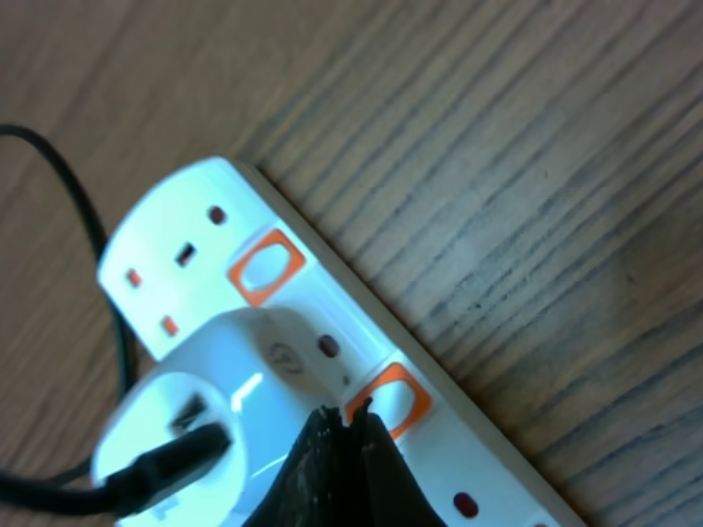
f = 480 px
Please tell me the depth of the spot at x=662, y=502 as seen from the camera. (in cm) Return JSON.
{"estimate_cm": 12.5}

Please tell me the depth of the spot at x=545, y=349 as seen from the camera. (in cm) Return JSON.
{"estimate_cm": 13.5}

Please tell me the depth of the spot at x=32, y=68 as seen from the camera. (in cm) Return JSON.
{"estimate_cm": 21.7}

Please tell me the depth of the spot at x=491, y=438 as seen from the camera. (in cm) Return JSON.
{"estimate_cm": 12.9}

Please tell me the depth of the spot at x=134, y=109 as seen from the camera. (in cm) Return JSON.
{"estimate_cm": 19.5}

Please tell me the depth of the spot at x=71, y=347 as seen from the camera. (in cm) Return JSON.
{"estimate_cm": 21.1}

